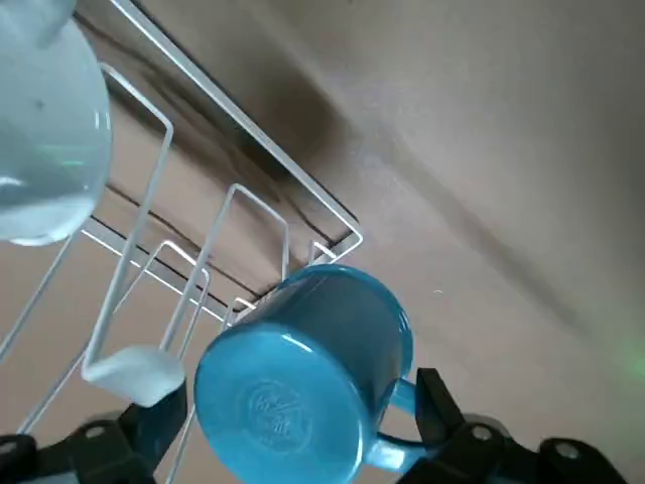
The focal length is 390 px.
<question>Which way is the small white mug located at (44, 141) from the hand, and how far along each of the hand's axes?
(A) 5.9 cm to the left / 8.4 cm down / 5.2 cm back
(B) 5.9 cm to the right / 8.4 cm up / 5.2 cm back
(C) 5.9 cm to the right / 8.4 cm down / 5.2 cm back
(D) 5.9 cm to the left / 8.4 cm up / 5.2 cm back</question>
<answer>D</answer>
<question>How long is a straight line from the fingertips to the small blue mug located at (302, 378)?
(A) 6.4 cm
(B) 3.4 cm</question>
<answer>B</answer>
